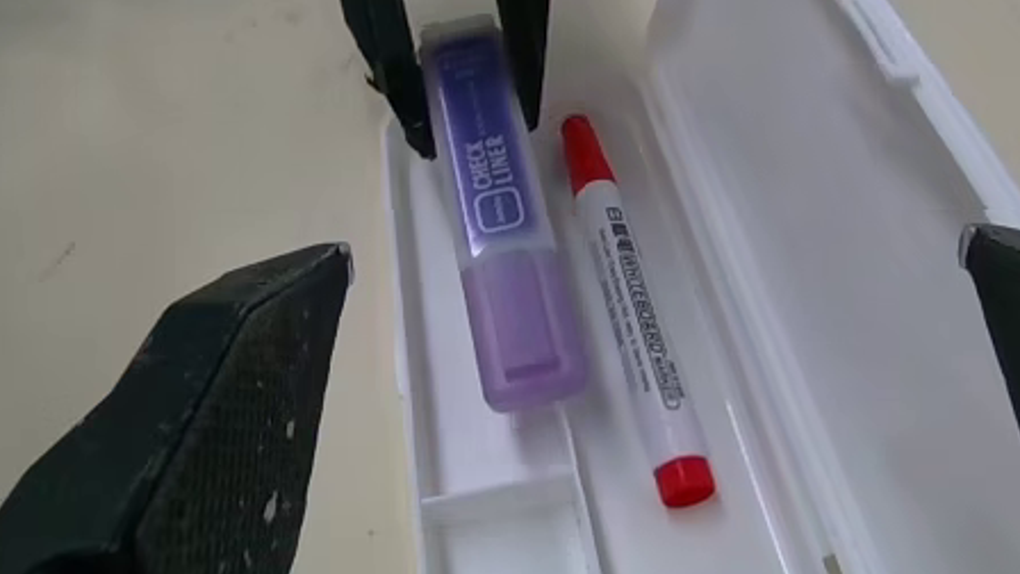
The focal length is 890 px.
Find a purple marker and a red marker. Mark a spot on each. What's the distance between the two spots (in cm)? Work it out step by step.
Purple marker: pixel (517, 288), depth ≈ 22.1 cm
Red marker: pixel (668, 424), depth ≈ 22.3 cm
Gap across the image ≈ 5.1 cm
Depth gap = 22.3 - 22.1 = 0.2 cm
Total distance = sqrt(gap across the image^2 + depth gap^2) = sqrt(5.1^2 + 0.2^2) = 5.1 cm
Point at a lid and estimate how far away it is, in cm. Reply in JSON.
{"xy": [829, 162], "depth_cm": 20.6}
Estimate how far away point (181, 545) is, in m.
0.061
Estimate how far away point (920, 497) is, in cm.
18.1
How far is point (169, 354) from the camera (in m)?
0.071
